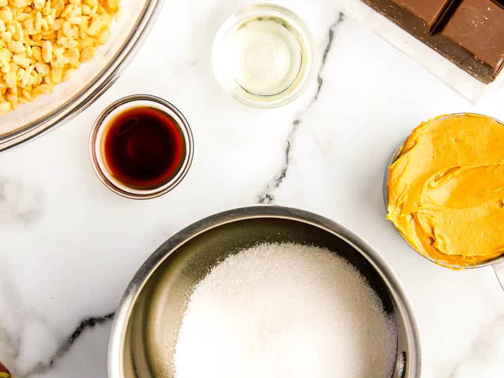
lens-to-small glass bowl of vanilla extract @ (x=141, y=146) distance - 56 cm
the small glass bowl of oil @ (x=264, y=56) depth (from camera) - 57 cm
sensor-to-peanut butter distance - 53 cm
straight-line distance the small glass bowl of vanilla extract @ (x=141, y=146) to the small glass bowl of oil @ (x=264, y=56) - 9 cm
